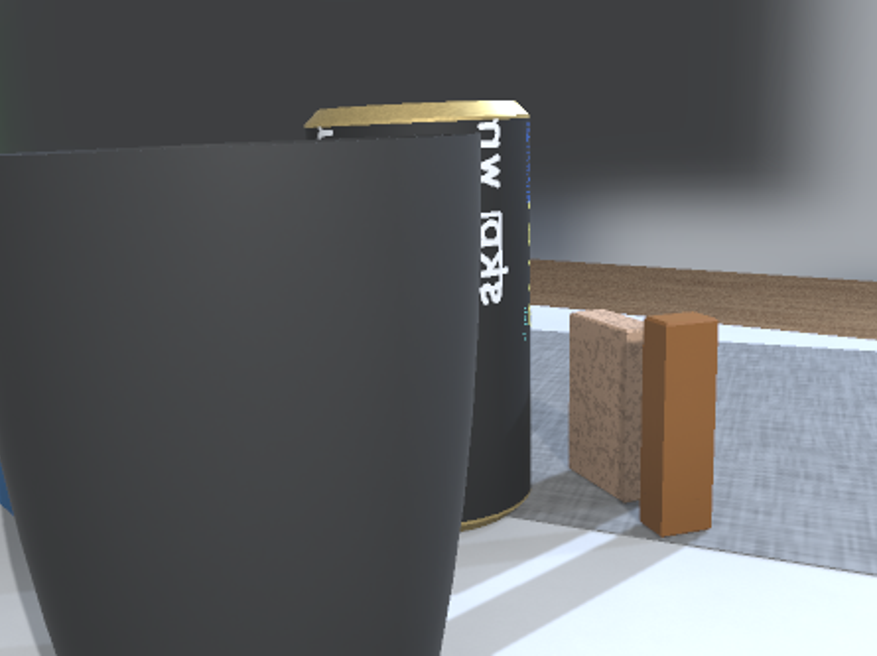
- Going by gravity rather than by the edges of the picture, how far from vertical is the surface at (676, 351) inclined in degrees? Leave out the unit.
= 0
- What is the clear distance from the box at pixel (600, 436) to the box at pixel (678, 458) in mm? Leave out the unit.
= 13
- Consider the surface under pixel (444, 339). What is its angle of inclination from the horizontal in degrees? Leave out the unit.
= 87
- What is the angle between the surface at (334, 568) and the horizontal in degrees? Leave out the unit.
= 84
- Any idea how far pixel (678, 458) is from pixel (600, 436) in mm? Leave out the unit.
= 37
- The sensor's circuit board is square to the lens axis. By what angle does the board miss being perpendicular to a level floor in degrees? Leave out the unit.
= 13
